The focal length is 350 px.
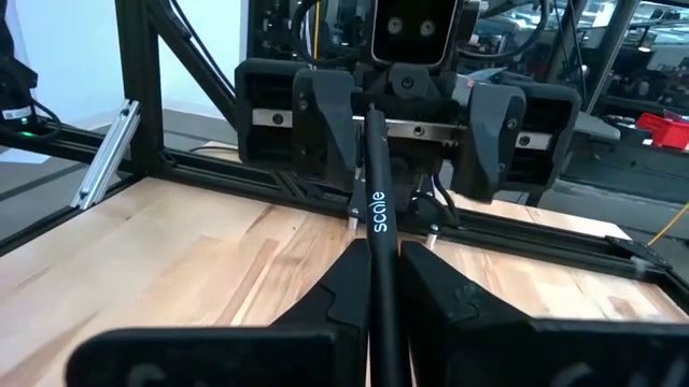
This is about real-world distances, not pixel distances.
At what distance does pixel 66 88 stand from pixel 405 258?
2.67 meters

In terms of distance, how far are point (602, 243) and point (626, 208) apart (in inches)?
116.15

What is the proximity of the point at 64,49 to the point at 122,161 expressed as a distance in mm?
2124

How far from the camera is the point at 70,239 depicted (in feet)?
1.17

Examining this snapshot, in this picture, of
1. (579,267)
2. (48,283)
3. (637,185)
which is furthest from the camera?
(637,185)

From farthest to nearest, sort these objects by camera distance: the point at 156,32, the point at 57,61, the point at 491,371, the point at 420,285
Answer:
1. the point at 57,61
2. the point at 156,32
3. the point at 420,285
4. the point at 491,371

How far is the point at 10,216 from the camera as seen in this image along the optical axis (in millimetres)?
373

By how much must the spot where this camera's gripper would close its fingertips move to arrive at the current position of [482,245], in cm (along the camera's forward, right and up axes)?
(36.6, 16.7, -5.3)

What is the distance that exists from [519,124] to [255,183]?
392 millimetres

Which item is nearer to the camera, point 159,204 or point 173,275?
point 173,275

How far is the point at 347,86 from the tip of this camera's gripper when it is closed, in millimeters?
101

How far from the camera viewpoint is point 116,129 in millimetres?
443

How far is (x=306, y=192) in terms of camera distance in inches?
19.28

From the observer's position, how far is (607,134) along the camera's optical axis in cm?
68.6

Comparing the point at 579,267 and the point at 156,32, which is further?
the point at 579,267

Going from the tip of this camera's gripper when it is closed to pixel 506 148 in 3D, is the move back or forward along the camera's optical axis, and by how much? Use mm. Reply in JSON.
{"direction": "forward", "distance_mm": 68}

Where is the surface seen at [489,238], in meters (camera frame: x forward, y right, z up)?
(0.478, 0.188, -0.062)

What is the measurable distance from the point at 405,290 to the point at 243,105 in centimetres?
15.0

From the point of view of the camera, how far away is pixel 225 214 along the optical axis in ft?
1.47

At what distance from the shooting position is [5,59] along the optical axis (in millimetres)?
481

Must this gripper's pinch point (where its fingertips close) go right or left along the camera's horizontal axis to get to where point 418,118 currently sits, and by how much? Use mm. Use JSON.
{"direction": "right", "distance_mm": 27}

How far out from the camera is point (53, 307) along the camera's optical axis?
281 millimetres

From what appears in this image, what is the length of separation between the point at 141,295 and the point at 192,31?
12.93 inches

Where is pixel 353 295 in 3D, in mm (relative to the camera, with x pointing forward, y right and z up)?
(69, 0, -20)

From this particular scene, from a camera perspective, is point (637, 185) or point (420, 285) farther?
point (637, 185)

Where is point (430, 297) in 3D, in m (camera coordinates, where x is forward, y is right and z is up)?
(0.070, 0.016, -0.021)

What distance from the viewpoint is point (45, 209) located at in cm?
39.5
